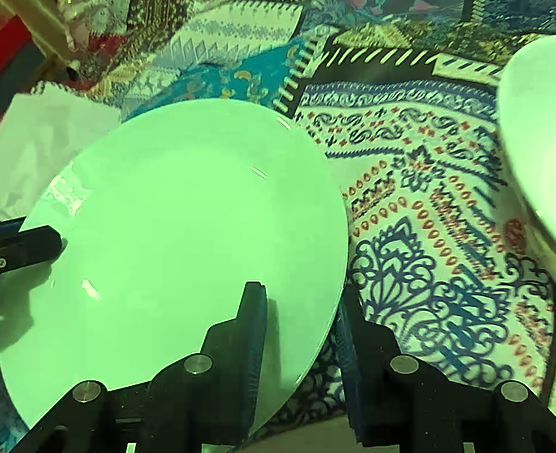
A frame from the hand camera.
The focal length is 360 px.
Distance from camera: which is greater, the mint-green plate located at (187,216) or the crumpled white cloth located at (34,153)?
the crumpled white cloth
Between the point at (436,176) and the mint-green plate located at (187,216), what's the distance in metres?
approximately 0.121 m
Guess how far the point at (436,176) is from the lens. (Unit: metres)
approximately 0.164 m
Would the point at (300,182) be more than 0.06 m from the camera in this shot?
yep
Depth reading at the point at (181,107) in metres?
approximately 0.194 m
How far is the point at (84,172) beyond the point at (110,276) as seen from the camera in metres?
approximately 0.030 m
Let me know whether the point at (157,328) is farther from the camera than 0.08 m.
yep
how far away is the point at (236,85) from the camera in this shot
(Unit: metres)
approximately 0.258 m
